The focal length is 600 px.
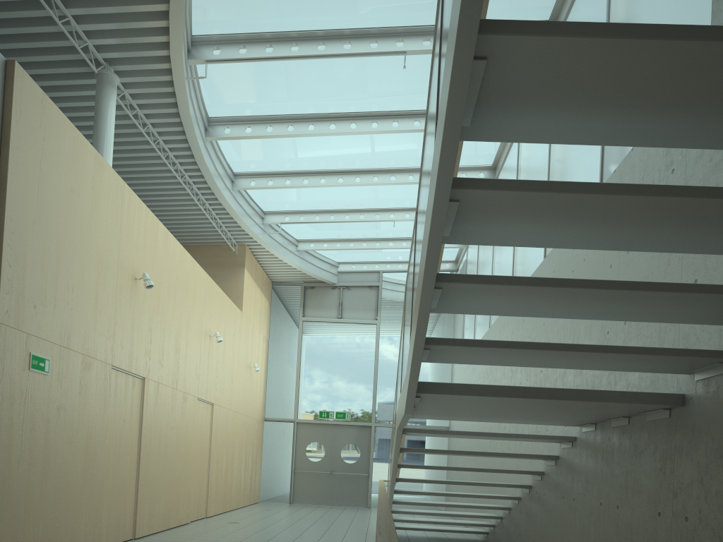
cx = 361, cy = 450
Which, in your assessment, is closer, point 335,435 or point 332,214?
point 332,214

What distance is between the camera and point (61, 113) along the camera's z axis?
17.6 ft

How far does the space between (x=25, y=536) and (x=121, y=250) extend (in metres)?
3.36

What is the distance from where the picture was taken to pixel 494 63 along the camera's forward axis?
1.57m

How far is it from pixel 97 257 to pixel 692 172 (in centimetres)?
537

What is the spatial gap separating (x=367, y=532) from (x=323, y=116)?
6.21 metres

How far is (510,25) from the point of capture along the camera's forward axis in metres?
1.47

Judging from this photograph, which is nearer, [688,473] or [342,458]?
[688,473]

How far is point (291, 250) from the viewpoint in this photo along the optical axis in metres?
13.5

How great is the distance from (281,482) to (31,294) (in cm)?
1048

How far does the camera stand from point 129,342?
703 centimetres

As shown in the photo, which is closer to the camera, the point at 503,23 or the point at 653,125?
the point at 503,23

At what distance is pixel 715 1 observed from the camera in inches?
128

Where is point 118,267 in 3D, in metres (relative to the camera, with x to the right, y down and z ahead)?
(-2.69, -2.03, 6.66)

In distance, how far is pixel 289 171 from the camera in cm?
1021

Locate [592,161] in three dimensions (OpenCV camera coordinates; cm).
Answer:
(203, -254, 526)

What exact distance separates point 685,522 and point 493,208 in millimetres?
2175

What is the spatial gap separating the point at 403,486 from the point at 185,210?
8.06m

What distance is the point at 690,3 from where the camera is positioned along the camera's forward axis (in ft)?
11.8

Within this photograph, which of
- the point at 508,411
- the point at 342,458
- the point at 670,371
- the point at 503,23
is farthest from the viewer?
the point at 342,458

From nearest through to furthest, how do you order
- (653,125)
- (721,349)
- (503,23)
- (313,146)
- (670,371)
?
(503,23) < (653,125) < (721,349) < (670,371) < (313,146)

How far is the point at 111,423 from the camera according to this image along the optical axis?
6.74 m

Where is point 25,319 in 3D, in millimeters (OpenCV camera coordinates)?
(-2796, -1093, 4995)
